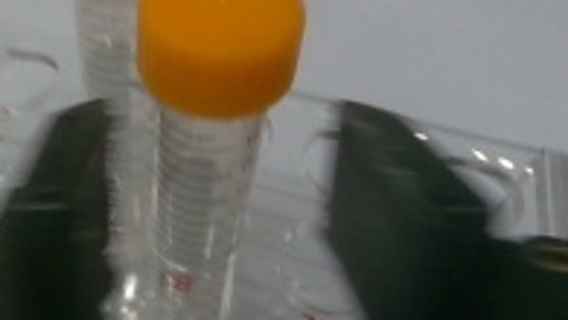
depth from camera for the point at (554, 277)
About 0.071 meters.
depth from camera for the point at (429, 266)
About 0.076 meters.
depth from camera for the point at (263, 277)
About 0.188 meters.
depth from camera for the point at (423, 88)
About 0.247 meters.
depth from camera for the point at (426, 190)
About 0.078 meters.
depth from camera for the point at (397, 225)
About 0.079 meters.
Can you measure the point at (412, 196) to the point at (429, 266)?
About 0.008 meters.
